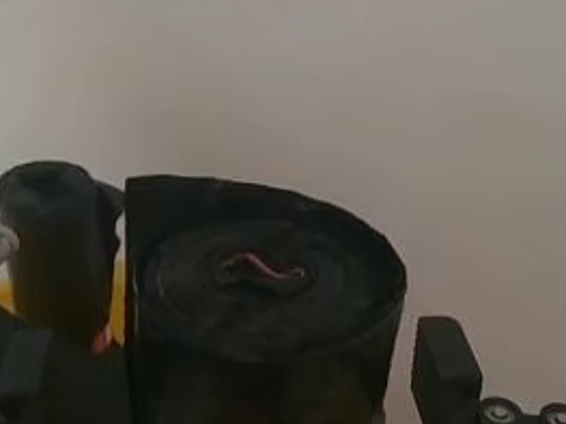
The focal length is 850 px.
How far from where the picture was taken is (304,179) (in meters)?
0.355

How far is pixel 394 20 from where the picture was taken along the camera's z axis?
29.0 centimetres

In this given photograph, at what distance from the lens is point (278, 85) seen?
34.6cm

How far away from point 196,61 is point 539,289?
18.3cm

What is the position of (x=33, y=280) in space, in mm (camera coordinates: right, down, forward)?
(-103, 28, 340)

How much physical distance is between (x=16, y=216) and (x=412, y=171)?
15.4 cm

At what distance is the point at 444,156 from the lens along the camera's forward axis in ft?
0.965

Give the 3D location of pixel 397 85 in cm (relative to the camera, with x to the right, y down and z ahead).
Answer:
(3.9, -4.4, 29.9)

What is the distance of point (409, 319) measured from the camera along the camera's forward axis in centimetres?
33.5

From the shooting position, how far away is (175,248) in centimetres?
16.4

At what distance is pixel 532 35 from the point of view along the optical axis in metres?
0.255

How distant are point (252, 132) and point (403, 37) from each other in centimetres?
9.8

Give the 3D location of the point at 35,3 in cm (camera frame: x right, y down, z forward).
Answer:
(-14.6, -12.3, 48.2)

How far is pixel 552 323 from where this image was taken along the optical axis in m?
0.286

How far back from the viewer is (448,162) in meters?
0.294
